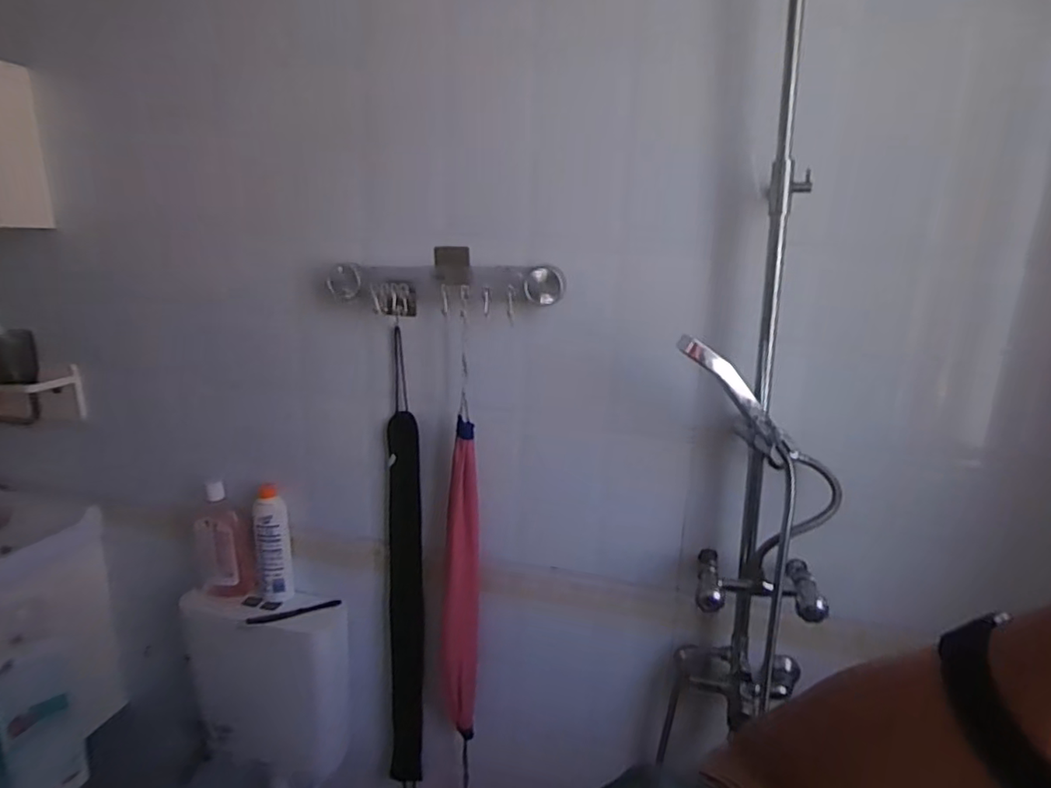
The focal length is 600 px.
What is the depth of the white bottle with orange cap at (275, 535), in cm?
122.1
